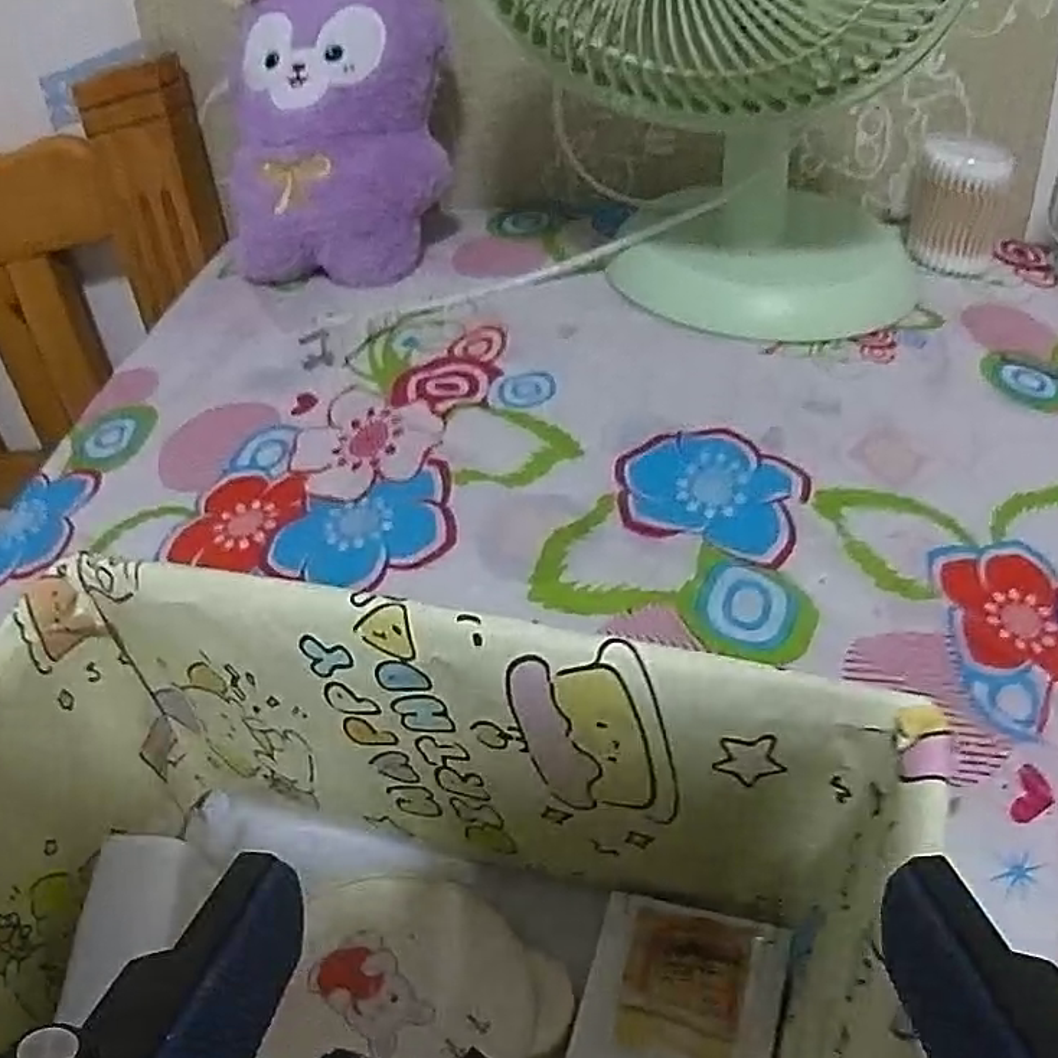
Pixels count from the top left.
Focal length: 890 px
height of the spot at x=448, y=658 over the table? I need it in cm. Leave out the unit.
9.1

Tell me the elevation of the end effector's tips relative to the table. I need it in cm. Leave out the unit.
9.7

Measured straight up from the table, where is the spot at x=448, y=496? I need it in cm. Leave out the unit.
0.0

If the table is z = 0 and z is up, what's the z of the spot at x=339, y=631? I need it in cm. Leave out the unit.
9.3

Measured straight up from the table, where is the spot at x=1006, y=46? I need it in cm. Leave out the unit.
13.3

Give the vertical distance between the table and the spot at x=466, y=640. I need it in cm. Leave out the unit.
9.5

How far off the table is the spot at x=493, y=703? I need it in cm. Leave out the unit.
8.1

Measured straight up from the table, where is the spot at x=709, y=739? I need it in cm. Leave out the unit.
8.3

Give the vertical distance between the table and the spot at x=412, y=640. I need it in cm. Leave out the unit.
9.3

